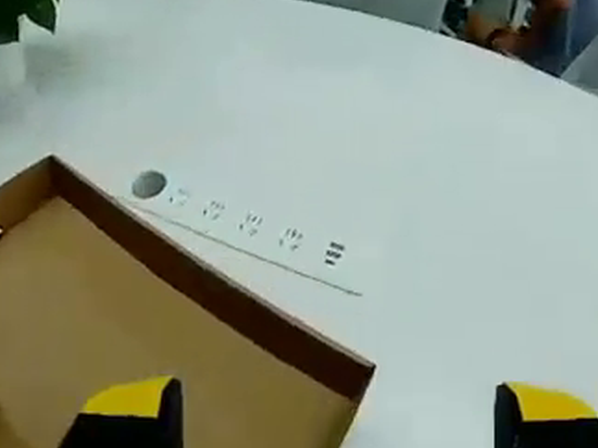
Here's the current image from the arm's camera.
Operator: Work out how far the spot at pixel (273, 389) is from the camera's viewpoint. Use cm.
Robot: 22.1 cm
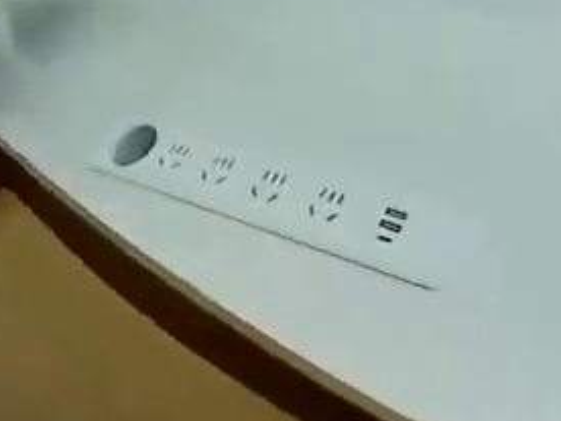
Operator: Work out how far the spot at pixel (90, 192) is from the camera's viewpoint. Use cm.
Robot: 31.7 cm
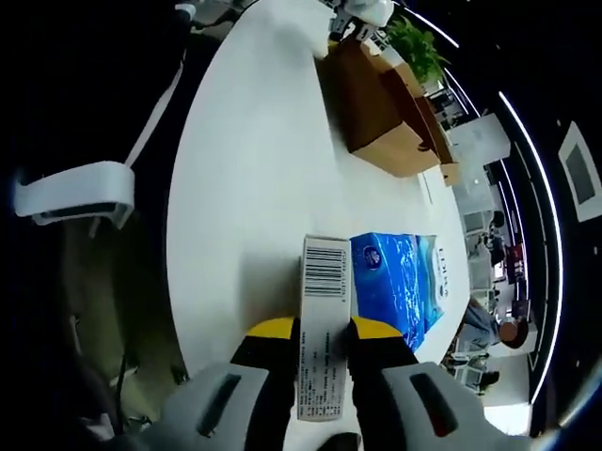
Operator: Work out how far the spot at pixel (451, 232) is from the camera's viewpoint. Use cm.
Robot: 61.1 cm
